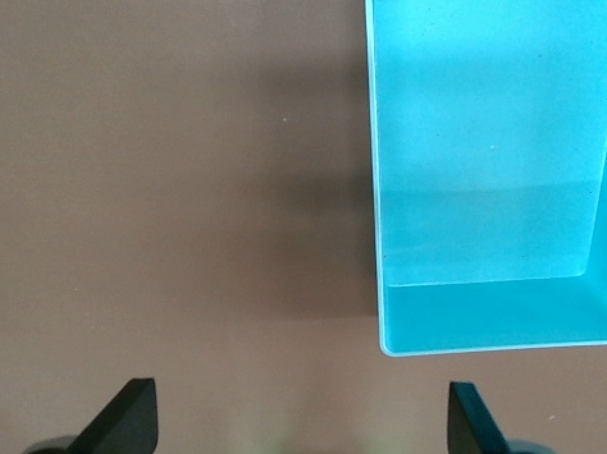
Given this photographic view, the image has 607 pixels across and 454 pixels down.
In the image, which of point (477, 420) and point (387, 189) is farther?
point (387, 189)

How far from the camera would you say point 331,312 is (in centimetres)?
55.5

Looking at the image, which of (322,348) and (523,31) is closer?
(523,31)

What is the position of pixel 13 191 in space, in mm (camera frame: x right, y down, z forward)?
(-290, -36, 515)

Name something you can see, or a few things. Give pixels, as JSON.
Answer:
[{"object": "empty bin", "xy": [379, 161]}]

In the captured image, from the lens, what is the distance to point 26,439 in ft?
2.219

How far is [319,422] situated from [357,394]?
0.068 metres

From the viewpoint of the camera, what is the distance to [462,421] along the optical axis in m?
0.127

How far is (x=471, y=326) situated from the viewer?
18.32 inches

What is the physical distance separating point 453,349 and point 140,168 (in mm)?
343

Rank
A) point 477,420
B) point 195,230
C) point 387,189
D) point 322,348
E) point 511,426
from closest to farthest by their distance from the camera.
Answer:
point 477,420
point 387,189
point 195,230
point 322,348
point 511,426

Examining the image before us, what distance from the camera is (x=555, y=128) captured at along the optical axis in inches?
17.50

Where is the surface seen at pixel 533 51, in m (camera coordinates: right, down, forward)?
(0.202, -0.154, 0.416)

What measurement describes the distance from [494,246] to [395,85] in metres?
0.200

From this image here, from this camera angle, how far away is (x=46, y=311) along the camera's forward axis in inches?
22.81

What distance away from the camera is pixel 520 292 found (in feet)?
1.651

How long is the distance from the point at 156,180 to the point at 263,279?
0.150 m

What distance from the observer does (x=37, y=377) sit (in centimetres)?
62.6
